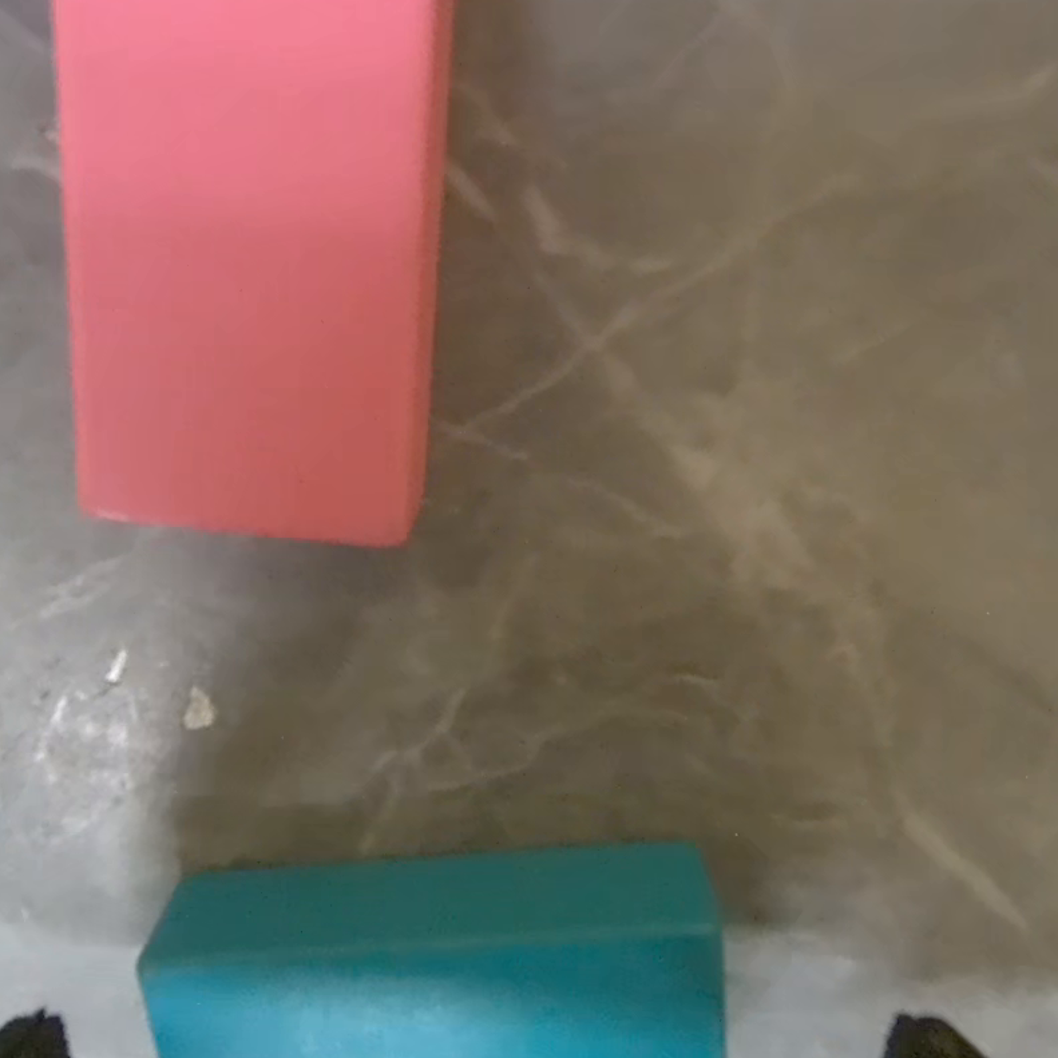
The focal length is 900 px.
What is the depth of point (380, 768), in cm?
10.0
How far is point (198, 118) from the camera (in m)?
0.07
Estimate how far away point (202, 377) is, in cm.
7.5
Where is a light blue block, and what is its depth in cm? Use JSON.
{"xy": [405, 1019], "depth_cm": 9.2}
